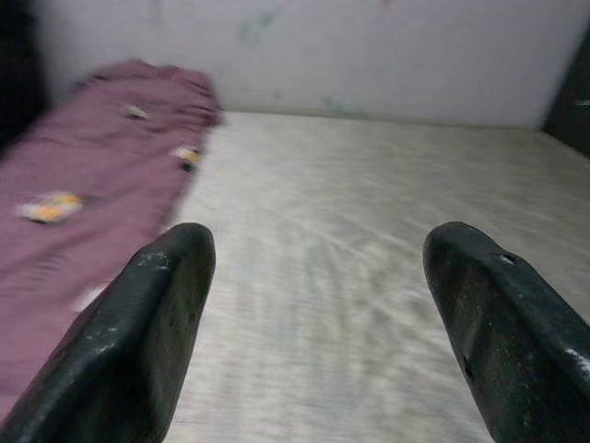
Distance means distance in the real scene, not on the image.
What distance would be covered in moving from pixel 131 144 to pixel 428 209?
755 millimetres

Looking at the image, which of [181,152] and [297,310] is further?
[181,152]

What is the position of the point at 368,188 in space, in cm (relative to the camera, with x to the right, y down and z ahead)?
(17.7, -8.1, 94.0)

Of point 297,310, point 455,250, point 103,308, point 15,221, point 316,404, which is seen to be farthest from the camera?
point 15,221

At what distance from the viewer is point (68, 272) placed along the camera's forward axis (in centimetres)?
59.2

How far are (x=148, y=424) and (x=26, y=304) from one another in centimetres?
59.3

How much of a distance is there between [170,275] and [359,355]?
508mm

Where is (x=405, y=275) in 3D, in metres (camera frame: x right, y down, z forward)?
(0.195, 0.098, 0.683)

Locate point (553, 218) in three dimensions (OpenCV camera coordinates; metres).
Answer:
(0.616, -0.007, 0.902)

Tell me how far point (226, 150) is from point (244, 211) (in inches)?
12.36

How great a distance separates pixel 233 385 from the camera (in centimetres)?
48.2

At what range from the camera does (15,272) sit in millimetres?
591

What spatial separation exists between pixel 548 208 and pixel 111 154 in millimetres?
1094

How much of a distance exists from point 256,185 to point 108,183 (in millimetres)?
326

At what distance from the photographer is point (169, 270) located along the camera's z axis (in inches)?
2.84

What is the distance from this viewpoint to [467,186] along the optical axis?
1001 millimetres

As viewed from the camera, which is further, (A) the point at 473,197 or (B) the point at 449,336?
(A) the point at 473,197

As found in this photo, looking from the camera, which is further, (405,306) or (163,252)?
(405,306)

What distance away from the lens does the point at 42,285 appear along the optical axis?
1.860ft

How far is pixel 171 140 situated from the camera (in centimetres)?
99.4

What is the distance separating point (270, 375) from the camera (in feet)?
1.633

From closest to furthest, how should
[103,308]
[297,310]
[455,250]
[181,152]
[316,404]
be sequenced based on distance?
[103,308] < [455,250] < [316,404] < [297,310] < [181,152]

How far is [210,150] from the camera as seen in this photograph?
1.047 m
